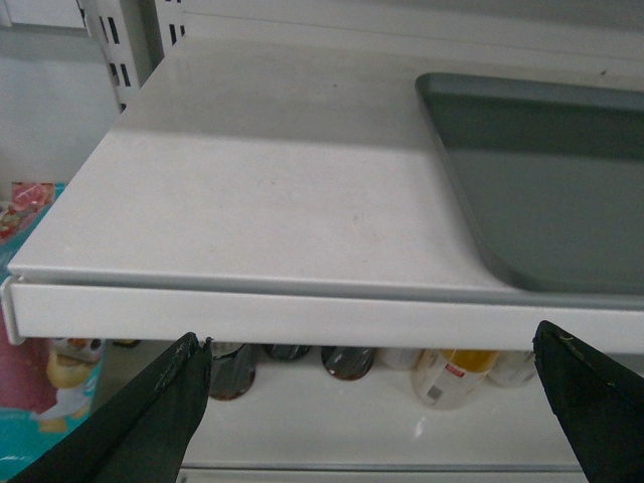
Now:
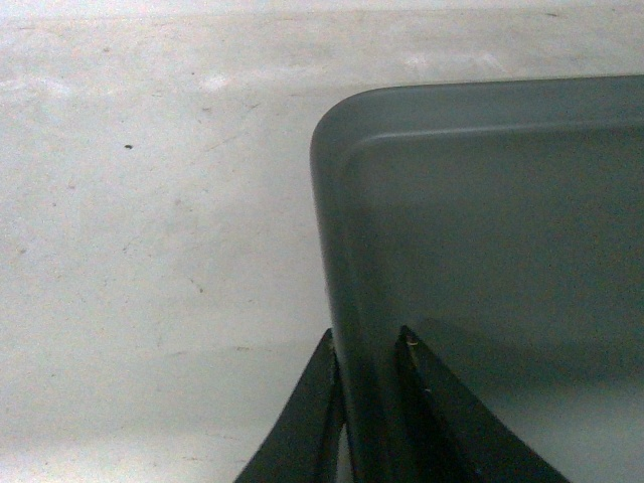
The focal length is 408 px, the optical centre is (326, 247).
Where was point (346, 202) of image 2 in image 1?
[428, 103]
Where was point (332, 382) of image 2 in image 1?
on the gripper
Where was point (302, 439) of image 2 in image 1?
on the gripper
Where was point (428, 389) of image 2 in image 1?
on the gripper
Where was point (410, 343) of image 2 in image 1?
on the gripper
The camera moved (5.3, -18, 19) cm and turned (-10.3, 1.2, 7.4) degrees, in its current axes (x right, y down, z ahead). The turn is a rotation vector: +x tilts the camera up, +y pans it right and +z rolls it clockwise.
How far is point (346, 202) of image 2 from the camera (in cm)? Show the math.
Match in image 1: (428, 103)
Lens distortion: small
With the camera's turn undone = (428, 103) rotated by (10.3, -1.2, -7.4) degrees = (402, 2)
Shift in y = 2 − 202 = -200 px
Pixels from centre = 2 − 247 = -245 px
Depth = (focal length × move down − pixels from centre × move ahead) ÷ shift = (408 × (-18) − (-245) × 19) ÷ (-200) = (-7344 − (-4655)) ÷ (-200) = -2689 ÷ (-200) = 13.4 cm
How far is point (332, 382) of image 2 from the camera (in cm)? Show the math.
Match in image 1: it moves with the camera, so can't triangulate
Depth ≈ 7.6 cm
